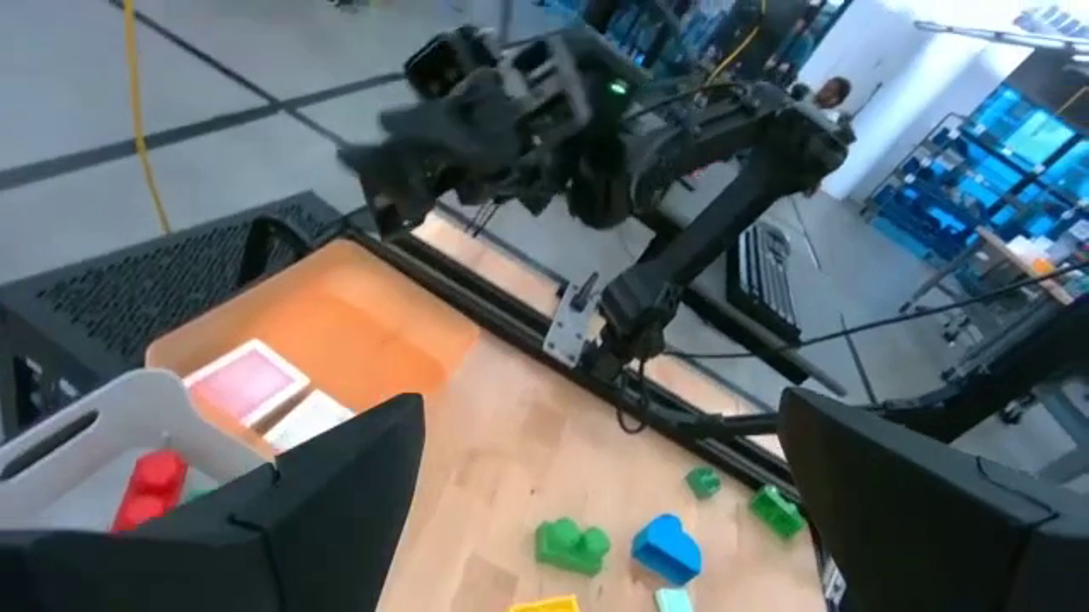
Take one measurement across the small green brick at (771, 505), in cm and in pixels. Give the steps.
True size ≈ 6.6 cm
Edges: (758, 492), (797, 531)
Size in pixels = √((797 − 758)² + (531 − 492)²) = 55 px
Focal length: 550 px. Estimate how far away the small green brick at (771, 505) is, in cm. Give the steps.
Depth = focal length × true size / size in pixels = 550 × 6.6 / 55 = 66.0 cm
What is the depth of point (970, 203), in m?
4.97
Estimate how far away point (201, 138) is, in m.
2.07
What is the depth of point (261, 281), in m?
0.50
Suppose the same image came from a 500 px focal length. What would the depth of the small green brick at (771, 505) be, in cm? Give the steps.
Depth = focal length × true size / size in pixels = 500 × 6.6 / 55 = 60.0 cm
